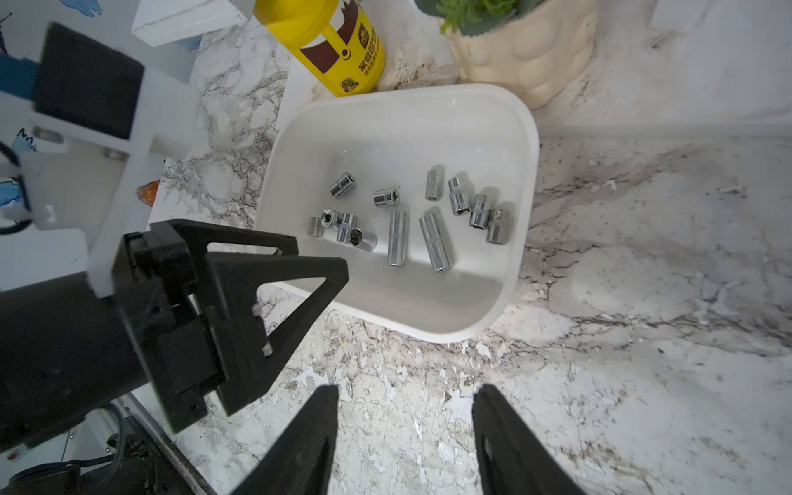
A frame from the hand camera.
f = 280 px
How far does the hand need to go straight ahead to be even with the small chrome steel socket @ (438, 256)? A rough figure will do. roughly 15 centimetres
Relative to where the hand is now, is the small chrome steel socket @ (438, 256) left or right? right
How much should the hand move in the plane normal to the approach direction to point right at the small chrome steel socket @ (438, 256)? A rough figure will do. right by 3 centimetres and down by 3 centimetres
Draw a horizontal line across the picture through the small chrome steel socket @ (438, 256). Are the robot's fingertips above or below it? below
